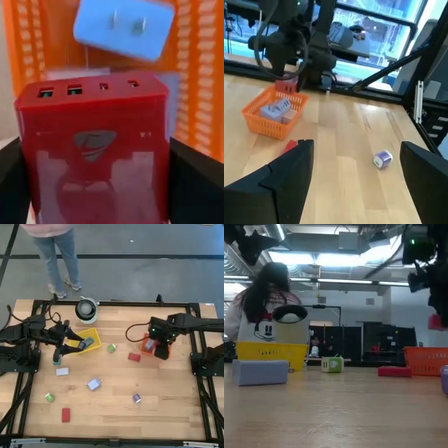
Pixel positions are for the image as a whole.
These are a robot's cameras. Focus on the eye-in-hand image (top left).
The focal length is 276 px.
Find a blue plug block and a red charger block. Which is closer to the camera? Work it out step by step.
Blue plug block: pixel (123, 20), depth ≈ 13.3 cm
Red charger block: pixel (92, 159), depth ≈ 8.1 cm
Depths: 8.1 < 13.3
Closer: red charger block
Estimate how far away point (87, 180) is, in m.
0.083
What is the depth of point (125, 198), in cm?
8.5
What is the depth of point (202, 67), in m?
0.157
